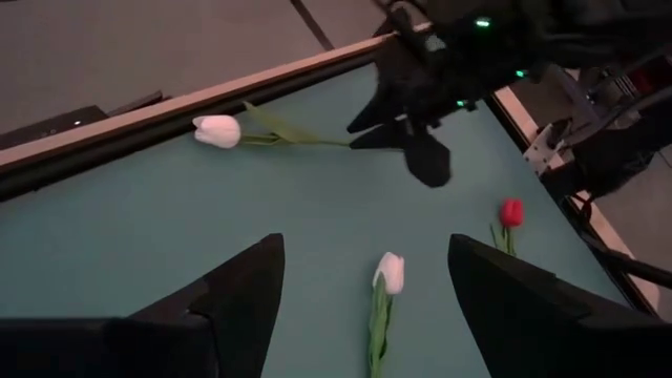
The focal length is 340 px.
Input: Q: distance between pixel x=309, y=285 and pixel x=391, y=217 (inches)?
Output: 5.8 inches
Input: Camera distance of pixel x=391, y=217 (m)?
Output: 0.448 meters
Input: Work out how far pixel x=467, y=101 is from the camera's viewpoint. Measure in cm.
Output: 34.0 centimeters
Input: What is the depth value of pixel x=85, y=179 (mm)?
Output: 304 millimeters
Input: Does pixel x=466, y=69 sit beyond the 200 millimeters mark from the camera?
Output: Yep
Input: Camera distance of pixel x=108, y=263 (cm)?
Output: 29.0 centimeters
